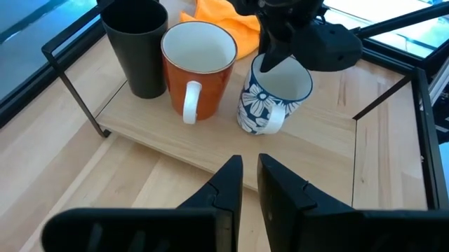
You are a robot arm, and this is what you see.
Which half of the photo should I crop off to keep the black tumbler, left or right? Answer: right
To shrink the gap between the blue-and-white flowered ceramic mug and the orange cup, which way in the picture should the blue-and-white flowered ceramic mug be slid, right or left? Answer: left
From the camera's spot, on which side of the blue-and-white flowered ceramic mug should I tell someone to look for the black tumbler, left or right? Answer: left
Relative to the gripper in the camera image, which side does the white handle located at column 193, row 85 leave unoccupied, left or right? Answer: right
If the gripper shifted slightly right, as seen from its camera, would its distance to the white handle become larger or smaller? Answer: larger
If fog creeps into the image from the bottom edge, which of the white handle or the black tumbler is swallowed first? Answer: the white handle
